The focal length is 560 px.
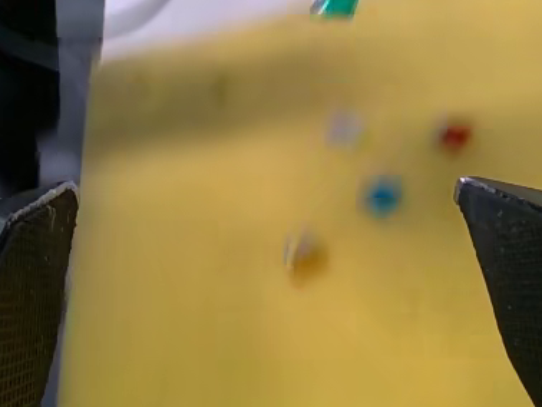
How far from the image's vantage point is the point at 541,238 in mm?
83

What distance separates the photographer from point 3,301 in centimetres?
6.8

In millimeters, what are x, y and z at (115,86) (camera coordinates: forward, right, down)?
(388, -111, -83)

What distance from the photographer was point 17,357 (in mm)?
72

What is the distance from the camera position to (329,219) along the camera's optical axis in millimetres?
291

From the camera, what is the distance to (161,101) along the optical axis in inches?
14.54

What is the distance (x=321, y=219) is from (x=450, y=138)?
88 millimetres

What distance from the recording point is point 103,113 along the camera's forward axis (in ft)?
1.218

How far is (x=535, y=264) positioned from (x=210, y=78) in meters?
0.317

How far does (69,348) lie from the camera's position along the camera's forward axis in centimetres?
26.5

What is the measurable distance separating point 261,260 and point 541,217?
0.205 m

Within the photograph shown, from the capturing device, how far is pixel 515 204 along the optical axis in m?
0.090

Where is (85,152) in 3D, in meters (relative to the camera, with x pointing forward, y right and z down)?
(0.349, -0.119, -0.032)

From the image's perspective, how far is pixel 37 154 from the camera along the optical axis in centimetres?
69.8

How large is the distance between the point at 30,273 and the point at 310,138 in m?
0.261

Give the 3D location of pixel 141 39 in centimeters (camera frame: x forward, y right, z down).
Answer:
(42.4, -10.2, -12.8)
